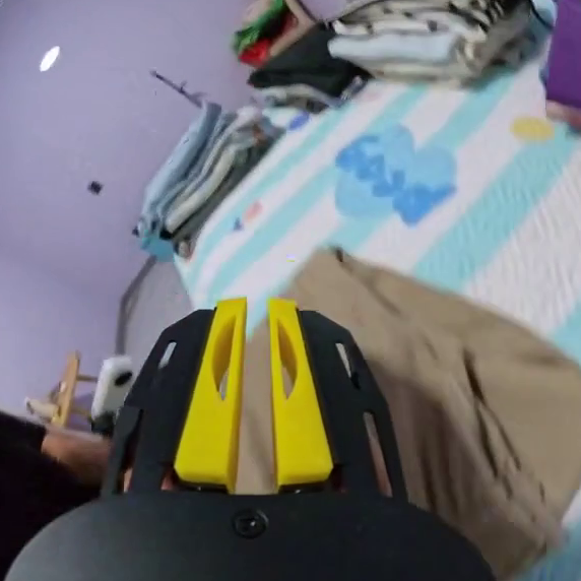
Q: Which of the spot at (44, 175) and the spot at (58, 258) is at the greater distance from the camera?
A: The spot at (58, 258).
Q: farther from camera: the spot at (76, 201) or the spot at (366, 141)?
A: The spot at (76, 201).
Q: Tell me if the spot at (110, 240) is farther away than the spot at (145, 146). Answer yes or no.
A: Yes.
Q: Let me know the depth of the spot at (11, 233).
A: ~2.07 metres.
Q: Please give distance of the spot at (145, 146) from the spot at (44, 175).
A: ~1.03 metres.
